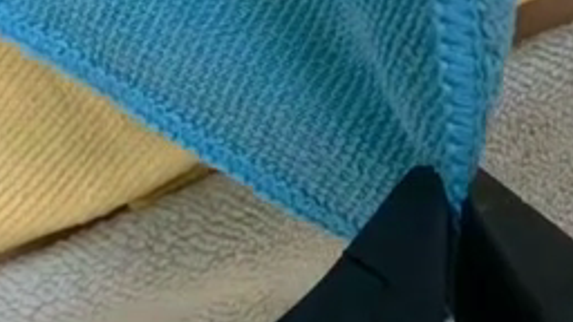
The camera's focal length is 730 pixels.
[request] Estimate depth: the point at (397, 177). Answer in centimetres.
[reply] Approx. 12.8 centimetres.
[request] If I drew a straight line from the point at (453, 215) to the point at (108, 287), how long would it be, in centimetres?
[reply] Approx. 11.2 centimetres.
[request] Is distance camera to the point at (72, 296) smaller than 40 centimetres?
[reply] Yes.
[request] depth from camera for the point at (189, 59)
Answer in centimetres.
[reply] Approx. 14.1 centimetres.
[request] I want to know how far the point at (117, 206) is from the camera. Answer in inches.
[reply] Approx. 6.9 inches.
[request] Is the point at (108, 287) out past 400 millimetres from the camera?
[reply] No.
